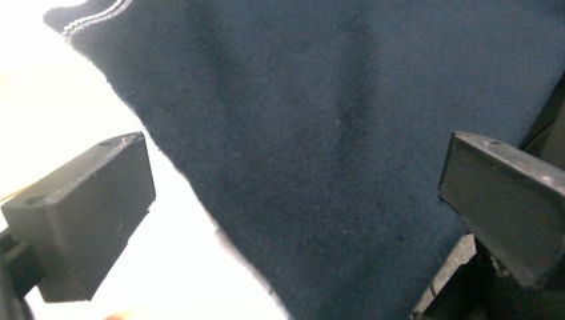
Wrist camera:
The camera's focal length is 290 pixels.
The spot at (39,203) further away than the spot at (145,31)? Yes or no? no
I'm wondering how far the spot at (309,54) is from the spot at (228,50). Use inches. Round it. 2
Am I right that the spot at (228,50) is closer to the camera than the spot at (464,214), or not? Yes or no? no
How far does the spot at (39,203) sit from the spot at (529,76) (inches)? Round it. 12
